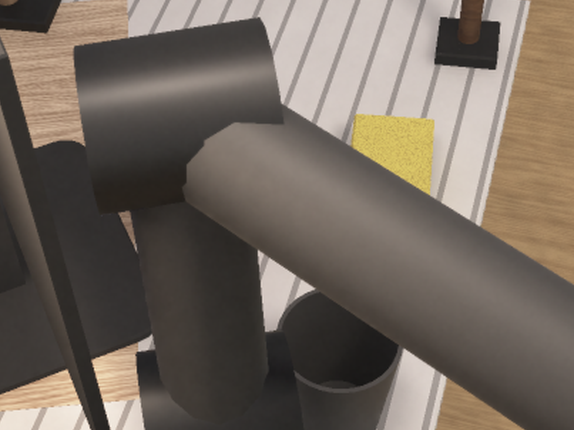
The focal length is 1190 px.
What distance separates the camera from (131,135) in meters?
0.471

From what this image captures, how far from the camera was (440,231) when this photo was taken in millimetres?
460

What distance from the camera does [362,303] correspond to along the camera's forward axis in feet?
1.533

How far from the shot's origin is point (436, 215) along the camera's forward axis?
465mm

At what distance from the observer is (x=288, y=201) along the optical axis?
0.466m

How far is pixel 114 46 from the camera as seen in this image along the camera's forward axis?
489 mm

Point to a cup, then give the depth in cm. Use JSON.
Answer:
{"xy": [338, 363], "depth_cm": 85.5}

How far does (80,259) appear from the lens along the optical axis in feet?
3.056

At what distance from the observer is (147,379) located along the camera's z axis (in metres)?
0.614
